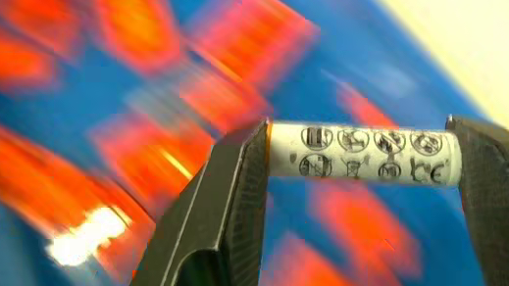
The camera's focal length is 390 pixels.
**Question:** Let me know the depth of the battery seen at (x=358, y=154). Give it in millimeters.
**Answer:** 92 millimeters.

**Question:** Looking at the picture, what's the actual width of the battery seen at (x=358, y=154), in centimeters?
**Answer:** 1.3 centimeters.

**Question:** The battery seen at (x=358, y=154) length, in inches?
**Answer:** 1.8 inches.

